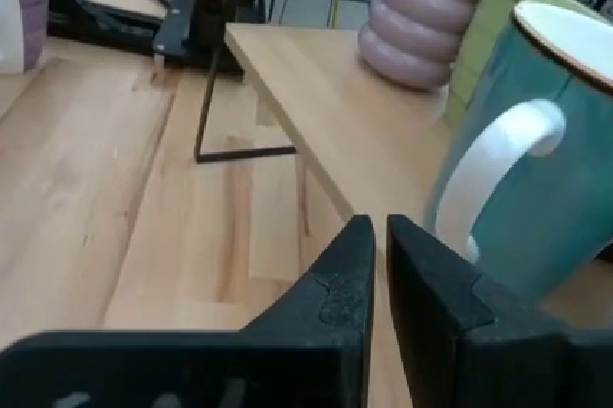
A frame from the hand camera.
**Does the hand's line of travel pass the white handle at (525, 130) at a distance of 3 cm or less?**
no

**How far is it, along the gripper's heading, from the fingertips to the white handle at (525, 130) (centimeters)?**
5.3 cm

